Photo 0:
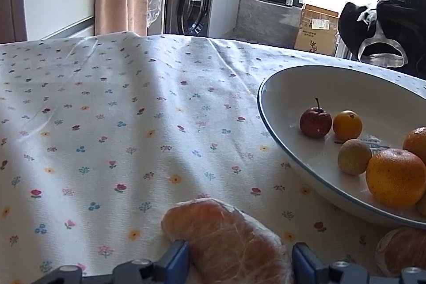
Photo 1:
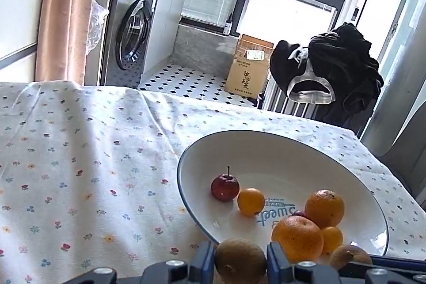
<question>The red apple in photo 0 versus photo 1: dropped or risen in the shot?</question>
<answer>risen</answer>
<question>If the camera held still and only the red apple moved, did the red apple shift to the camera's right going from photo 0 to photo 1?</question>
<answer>no</answer>
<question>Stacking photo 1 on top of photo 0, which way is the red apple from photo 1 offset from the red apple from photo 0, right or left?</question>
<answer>left</answer>
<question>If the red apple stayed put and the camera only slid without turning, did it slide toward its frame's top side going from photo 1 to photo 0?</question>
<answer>no</answer>
